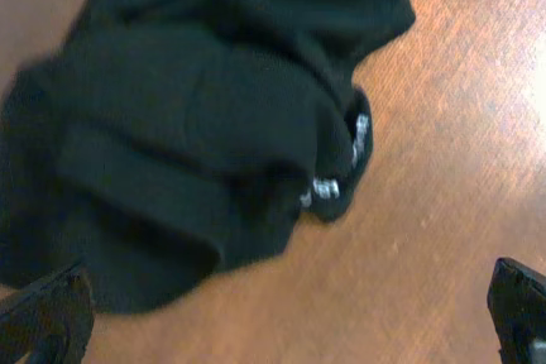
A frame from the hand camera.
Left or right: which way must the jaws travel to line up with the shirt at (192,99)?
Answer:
Left for the shirt at (192,99).
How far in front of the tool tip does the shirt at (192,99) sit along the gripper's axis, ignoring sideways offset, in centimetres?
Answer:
Estimated 15.0cm.
